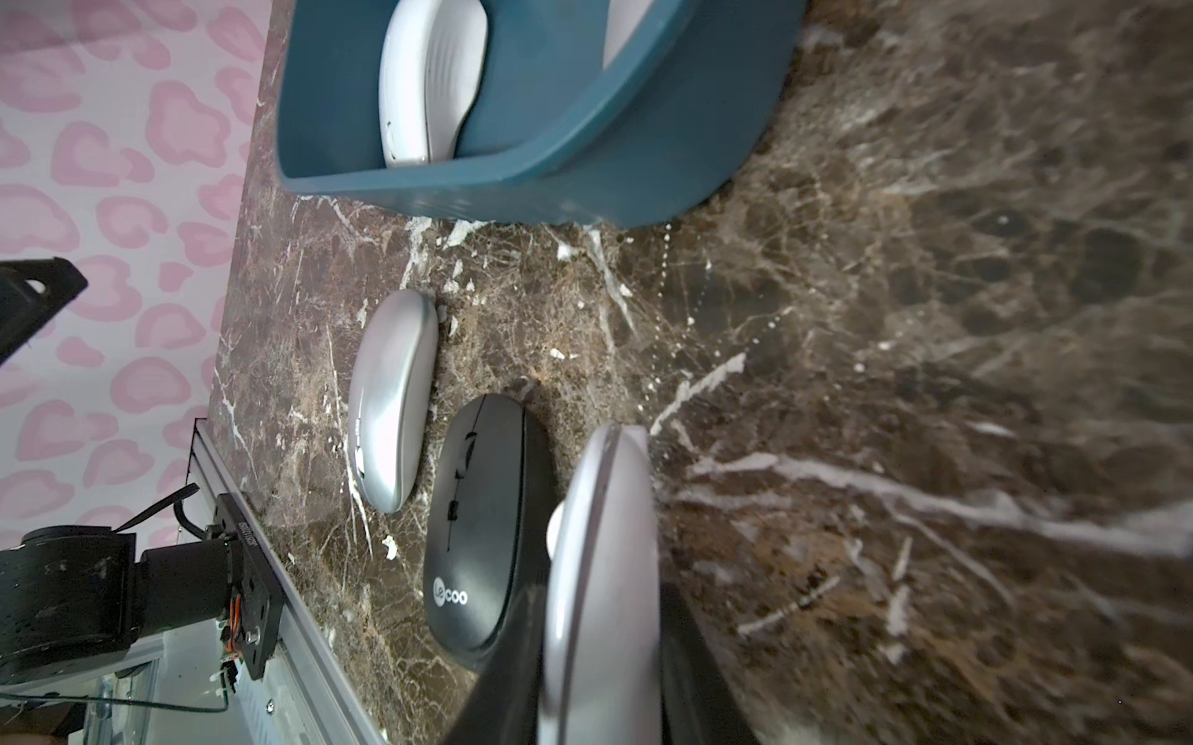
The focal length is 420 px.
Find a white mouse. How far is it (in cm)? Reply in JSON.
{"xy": [437, 35], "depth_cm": 19.7}
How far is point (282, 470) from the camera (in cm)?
35.7
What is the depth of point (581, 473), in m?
0.081
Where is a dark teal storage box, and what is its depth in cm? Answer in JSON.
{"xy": [586, 143], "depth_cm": 8.4}
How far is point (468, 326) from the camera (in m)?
0.207
